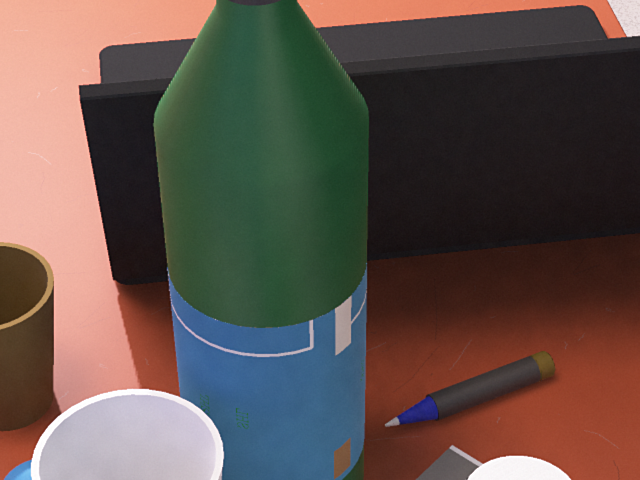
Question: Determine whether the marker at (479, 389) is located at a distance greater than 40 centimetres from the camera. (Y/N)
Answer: Y

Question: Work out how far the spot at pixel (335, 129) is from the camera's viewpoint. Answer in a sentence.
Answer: It's roughly 60.8 centimetres from the lens.

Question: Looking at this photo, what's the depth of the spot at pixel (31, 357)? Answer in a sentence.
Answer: It's 78.3 centimetres away.

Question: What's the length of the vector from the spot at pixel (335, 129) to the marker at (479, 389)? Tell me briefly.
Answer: roughly 25.5 centimetres

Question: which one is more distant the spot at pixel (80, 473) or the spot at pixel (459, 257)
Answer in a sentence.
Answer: The spot at pixel (459, 257) lies farther out.

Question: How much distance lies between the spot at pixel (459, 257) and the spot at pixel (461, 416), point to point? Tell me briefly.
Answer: Roughly 12.7 centimetres.

